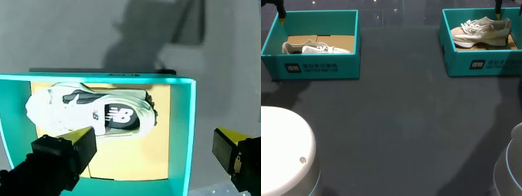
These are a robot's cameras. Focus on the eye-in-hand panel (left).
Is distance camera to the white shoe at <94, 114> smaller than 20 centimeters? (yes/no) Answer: no
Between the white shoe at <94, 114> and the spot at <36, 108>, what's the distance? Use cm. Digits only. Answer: 14.4
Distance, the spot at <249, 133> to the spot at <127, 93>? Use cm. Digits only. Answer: 38.4
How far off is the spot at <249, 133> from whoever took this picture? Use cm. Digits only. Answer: 39.6
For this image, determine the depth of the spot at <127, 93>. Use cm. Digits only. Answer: 34.4
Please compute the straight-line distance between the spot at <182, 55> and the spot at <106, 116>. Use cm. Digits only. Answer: 21.8
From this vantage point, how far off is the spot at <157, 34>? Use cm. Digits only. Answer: 34.8
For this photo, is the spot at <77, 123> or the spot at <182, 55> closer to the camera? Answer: spot at <77, 123>
